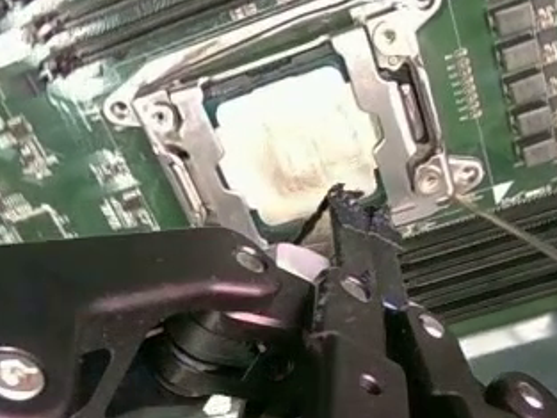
The camera is separated from pixel (506, 176) by 8.8 inches.
Going straight from pixel (468, 0) to pixel (180, 381) covers 5.6 inches.
The estimated distance from pixel (321, 230) to pixel (162, 32) is 3.3 inches.
The estimated depth of pixel (468, 0) from the camera is 7.9 inches.
As the crow flies, pixel (490, 287) to pixel (506, 176) is 1.6 inches.
Along the optical axis, pixel (490, 287) lies beyond pixel (321, 230) by 3.2 inches.
The distance from the camera to pixel (162, 32) comes out to 8.1 inches.
